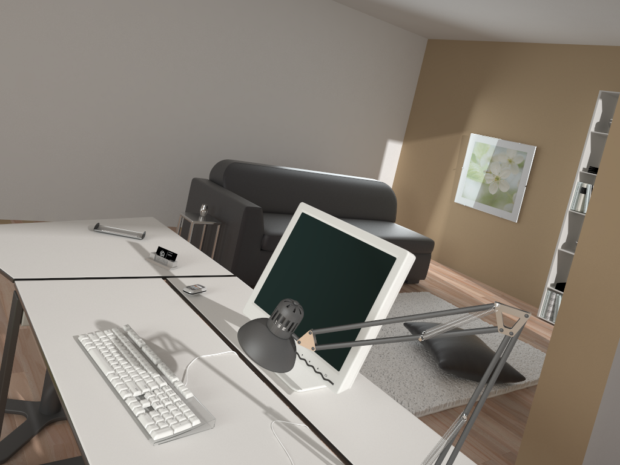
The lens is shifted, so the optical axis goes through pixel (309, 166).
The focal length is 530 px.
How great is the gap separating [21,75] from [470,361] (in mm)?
3873

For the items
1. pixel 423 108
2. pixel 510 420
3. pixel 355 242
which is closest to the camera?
pixel 355 242

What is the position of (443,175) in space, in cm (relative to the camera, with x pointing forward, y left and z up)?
(637, -160, -11)

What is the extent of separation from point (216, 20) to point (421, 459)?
14.8ft

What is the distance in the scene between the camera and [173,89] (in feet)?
16.3

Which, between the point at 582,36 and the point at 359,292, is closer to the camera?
the point at 359,292

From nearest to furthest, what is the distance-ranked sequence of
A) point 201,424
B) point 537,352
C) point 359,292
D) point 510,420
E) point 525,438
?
point 201,424 < point 359,292 < point 525,438 < point 510,420 < point 537,352

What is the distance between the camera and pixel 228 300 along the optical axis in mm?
1885

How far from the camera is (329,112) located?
611cm

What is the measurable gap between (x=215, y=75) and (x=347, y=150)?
1961 millimetres

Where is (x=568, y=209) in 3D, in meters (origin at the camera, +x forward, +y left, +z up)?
(4.84, -2.35, -0.39)

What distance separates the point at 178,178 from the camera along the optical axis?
5180 mm

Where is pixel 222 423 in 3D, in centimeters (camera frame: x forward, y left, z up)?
(118, 19, -57)

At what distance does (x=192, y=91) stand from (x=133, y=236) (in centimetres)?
293

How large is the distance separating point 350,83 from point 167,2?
7.63ft

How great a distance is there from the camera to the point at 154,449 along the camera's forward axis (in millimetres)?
1050

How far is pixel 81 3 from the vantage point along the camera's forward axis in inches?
171

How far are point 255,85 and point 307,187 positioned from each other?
1.29 metres

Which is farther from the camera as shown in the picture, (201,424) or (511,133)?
(511,133)

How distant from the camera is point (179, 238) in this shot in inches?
98.0

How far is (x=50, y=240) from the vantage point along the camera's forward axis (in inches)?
82.0

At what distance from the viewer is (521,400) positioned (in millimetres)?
3195

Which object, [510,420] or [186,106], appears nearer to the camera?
[510,420]
